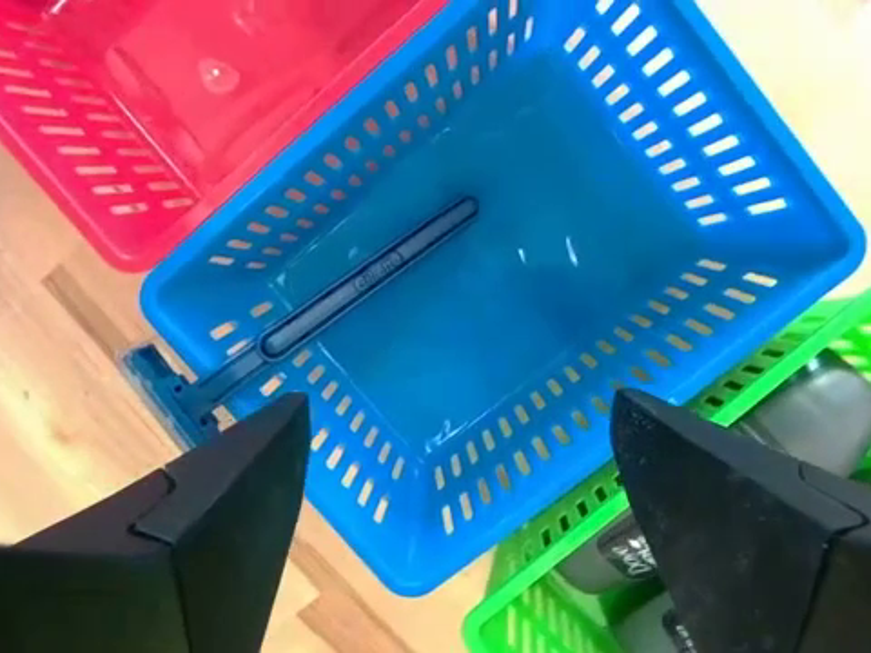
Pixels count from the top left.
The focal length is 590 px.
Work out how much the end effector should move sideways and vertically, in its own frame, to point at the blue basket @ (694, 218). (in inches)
Shift 3.1 in right and 0.8 in up.

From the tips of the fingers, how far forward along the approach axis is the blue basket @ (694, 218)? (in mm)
97 mm more.

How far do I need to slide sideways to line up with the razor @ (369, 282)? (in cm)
Looks like 2.6 cm left.

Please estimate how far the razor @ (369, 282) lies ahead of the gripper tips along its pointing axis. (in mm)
That'd be 70 mm.

